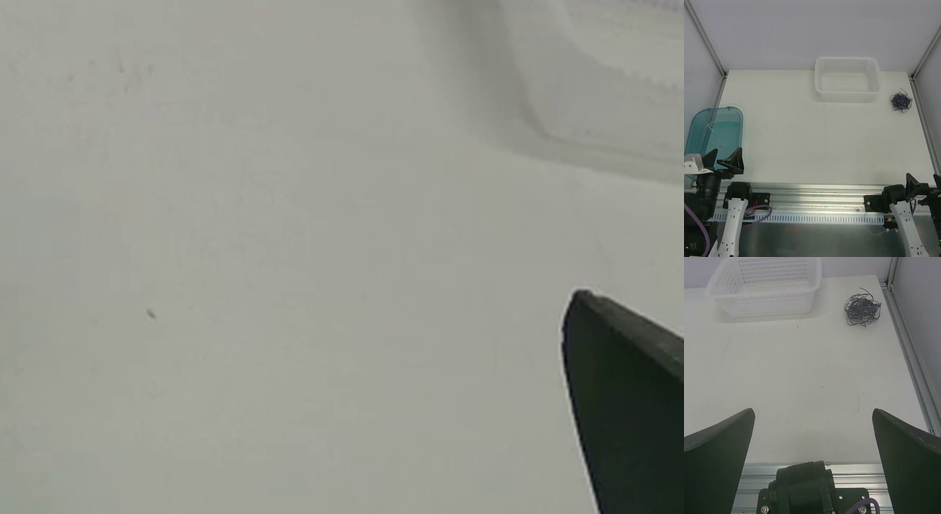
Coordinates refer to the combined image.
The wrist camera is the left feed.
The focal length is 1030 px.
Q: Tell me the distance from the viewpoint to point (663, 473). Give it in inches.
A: 4.5 inches
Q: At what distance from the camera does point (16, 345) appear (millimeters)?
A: 521 millimeters
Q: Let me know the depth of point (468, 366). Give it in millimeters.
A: 606 millimeters
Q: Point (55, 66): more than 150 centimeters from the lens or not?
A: nope
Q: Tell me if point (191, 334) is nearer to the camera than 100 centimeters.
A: yep
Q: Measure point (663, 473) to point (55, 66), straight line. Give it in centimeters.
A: 62.4 centimeters
